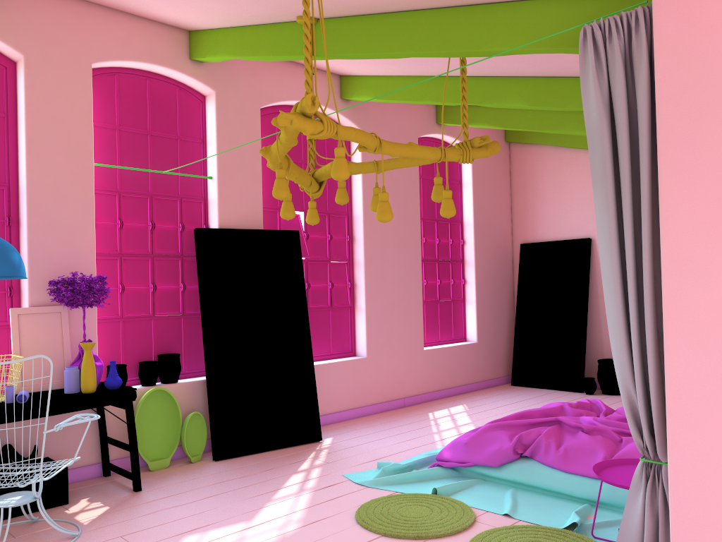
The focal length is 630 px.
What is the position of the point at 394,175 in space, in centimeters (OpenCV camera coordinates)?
(44, -134, 816)

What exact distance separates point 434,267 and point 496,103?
3.42 m

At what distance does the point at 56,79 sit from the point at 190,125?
4.53 feet

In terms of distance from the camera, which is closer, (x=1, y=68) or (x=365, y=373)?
(x=1, y=68)

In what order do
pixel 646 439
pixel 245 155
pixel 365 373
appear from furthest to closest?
1. pixel 365 373
2. pixel 245 155
3. pixel 646 439

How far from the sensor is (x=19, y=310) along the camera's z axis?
498 centimetres

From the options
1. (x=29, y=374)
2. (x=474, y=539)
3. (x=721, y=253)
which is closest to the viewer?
(x=721, y=253)

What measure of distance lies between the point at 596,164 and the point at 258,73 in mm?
4639

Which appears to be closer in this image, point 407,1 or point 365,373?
point 407,1

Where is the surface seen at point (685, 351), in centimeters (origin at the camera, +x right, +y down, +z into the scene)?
(134, 30, 258)

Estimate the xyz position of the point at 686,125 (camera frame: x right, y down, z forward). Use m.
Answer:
(1.34, -0.63, 2.57)

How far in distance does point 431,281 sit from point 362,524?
518 cm

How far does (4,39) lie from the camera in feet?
16.4

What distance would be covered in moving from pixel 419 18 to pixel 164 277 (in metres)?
3.52

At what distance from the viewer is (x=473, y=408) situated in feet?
26.0

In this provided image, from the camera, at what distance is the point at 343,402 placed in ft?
24.3

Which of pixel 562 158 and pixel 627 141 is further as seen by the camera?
pixel 562 158

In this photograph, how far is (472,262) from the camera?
30.8ft

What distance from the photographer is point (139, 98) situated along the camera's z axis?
5992 mm

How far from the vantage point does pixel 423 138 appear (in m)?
8.90

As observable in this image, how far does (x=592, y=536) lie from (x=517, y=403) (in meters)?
4.42

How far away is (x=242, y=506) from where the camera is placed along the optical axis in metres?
4.55

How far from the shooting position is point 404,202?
27.2ft
